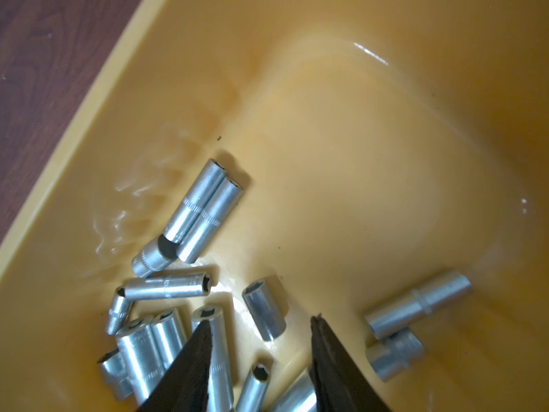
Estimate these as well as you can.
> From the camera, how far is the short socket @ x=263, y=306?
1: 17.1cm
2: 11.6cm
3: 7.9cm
2
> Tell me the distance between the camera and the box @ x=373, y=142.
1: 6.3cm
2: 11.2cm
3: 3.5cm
2
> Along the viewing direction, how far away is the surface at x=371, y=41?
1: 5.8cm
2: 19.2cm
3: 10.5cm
3
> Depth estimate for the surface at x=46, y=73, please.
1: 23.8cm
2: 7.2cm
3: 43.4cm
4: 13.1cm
4
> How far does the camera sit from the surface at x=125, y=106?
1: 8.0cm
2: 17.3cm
1
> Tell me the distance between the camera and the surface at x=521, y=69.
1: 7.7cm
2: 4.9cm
1
